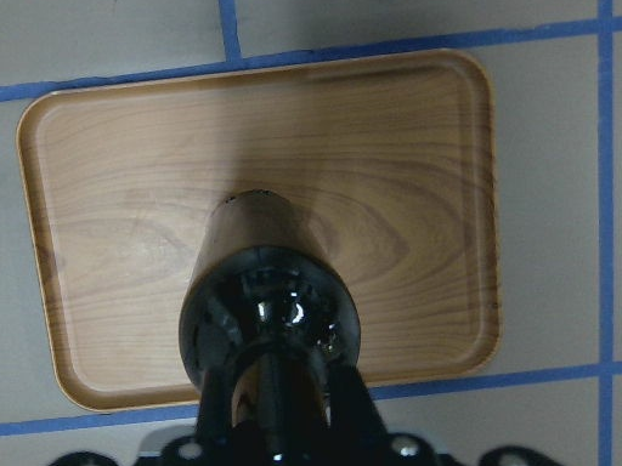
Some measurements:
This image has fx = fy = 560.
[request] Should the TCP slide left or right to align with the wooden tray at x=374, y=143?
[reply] Easy: right.
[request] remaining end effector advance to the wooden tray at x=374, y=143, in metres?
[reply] Roughly 0.222 m ahead of the tips.
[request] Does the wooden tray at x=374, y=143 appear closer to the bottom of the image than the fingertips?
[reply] No.
